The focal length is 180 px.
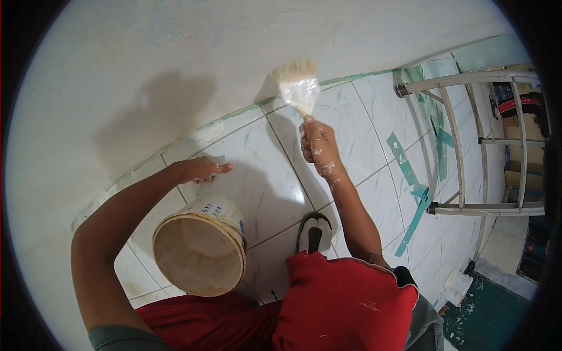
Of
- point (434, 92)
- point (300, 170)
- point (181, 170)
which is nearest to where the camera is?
point (181, 170)

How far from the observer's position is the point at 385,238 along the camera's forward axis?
22.52 inches

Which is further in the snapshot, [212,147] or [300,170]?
[300,170]

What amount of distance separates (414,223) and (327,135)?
2.043 ft

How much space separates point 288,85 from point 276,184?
25.9 cm

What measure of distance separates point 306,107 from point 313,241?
332 millimetres

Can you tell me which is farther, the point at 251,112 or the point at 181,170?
the point at 251,112

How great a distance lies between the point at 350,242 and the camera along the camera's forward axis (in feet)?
1.162

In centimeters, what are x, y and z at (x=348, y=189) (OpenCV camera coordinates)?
(12.3, 1.8, 32.2)

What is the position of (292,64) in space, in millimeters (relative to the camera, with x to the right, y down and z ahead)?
(19, -200, 268)

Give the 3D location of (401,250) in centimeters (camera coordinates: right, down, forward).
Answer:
(51.0, 30.4, 60.3)

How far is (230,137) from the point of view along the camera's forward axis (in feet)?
1.429

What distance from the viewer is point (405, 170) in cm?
55.1

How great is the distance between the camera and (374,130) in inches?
19.92

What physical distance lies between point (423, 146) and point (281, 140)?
23.27 inches

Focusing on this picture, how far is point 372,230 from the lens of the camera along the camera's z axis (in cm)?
33.9

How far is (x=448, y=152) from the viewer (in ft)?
1.973

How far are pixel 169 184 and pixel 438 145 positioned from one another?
0.981 metres

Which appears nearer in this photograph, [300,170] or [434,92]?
[300,170]

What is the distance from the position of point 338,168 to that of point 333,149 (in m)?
0.037

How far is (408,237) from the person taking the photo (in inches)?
23.66

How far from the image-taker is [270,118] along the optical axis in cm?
45.0

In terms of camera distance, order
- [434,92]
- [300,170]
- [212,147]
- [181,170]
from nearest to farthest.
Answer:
[181,170] → [212,147] → [300,170] → [434,92]
